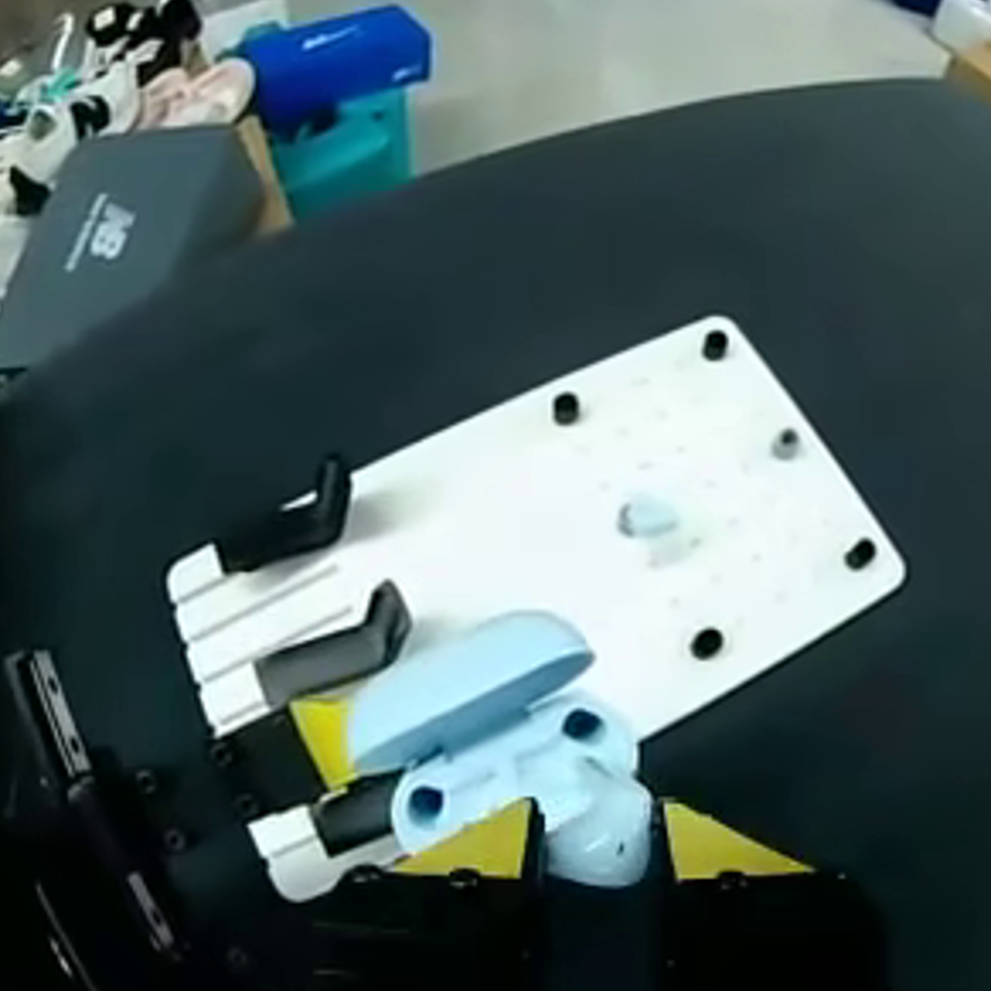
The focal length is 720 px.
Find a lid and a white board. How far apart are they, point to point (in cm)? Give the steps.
Lid: at (468, 686), depth ≈ 11.7 cm
White board: at (492, 515), depth ≈ 30.3 cm
Difference across the image ≈ 4.1 cm
Depth difference = 30.3 − 11.7 = 18.6 cm
Total distance = √(difference across the image² + depth difference²) = √(4.1² + 18.6²) = 19.0 cm
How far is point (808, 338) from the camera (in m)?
0.354
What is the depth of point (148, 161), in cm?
56.9
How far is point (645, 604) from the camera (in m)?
0.292
